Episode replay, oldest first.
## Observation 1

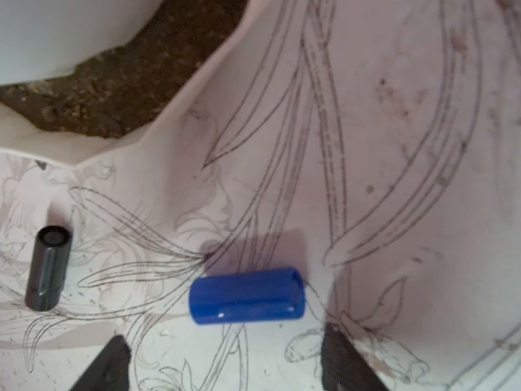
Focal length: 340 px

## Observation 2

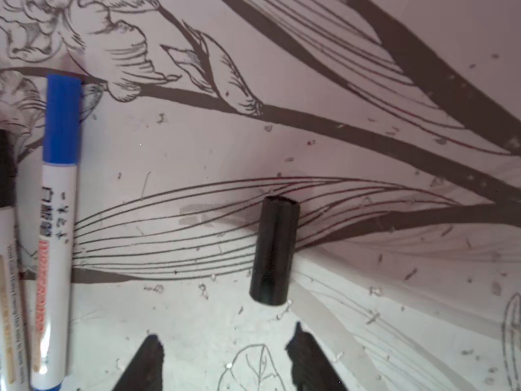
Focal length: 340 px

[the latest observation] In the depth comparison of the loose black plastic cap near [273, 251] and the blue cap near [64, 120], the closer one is the loose black plastic cap.
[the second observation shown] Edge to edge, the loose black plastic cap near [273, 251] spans 13 mm.
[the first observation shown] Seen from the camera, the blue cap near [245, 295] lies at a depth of 101 mm.
